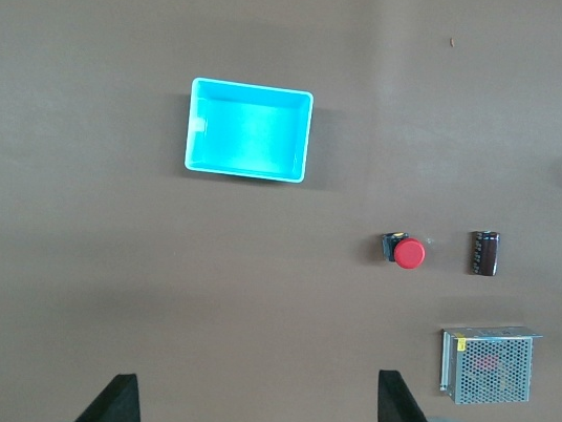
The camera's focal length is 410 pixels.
Is the surface at (127, 206) more distant from the camera than 10 inches? True or false? true
Is the surface at (108, 5) more distant from the camera than 8 inches? True or false? true
Is the surface at (106, 46) more distant from the camera than 46 inches? True or false? false
Is the surface at (185, 151) more distant from the camera than 40 inches? True or false? false
